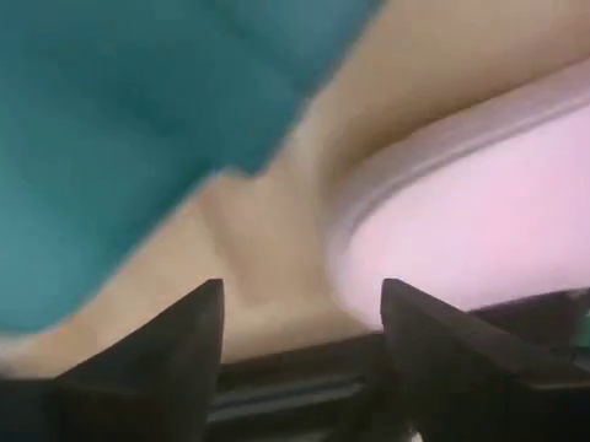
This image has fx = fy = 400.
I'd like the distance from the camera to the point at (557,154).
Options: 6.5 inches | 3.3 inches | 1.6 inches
6.5 inches
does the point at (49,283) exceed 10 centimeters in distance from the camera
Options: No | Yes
Yes
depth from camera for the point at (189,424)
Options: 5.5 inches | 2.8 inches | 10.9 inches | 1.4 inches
2.8 inches
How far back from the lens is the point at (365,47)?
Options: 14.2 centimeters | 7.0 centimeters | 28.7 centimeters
14.2 centimeters
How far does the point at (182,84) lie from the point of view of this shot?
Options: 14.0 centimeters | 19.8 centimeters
14.0 centimeters
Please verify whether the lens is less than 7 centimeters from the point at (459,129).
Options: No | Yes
No
